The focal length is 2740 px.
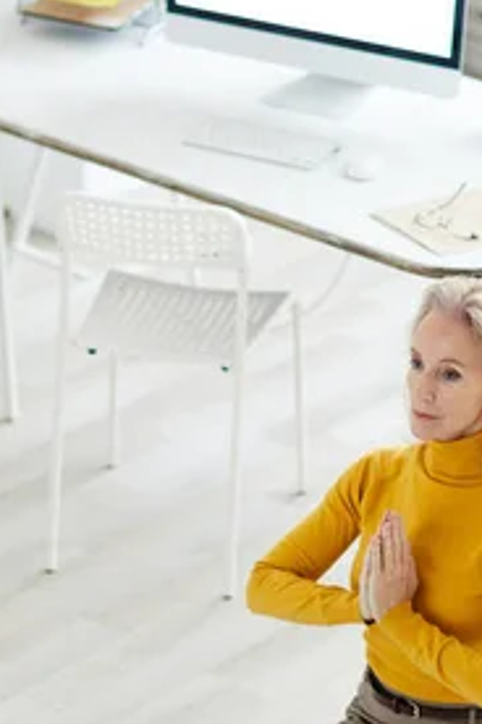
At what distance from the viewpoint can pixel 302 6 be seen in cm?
481

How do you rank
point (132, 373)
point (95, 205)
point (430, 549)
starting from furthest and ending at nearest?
1. point (132, 373)
2. point (95, 205)
3. point (430, 549)

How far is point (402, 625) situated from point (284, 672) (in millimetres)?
700

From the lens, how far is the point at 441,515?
3706 mm

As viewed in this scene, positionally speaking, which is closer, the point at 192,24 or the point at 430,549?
the point at 430,549

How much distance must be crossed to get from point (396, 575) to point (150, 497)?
4.39ft

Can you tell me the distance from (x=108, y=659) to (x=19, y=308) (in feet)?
4.57

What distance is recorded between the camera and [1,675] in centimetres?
437

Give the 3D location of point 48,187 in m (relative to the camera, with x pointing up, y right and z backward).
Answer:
(0.38, -0.41, -5.91)

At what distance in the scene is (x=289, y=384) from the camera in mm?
5355

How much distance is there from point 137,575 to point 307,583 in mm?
908

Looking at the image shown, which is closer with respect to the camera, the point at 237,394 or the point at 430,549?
the point at 430,549

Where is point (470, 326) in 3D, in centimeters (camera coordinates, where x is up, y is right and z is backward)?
(5, 30, -359)

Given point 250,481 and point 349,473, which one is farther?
point 250,481

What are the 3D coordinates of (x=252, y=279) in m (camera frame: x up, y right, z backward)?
(0.17, 0.02, -5.78)

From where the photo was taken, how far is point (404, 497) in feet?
12.4

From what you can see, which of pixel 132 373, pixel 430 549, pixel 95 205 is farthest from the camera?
pixel 132 373

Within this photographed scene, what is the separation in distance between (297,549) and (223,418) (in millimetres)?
1391

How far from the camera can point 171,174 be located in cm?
456

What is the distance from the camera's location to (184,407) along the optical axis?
525 cm

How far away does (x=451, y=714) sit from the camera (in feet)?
12.6

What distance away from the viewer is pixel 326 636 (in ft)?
14.8

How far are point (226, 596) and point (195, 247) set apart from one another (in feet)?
2.01
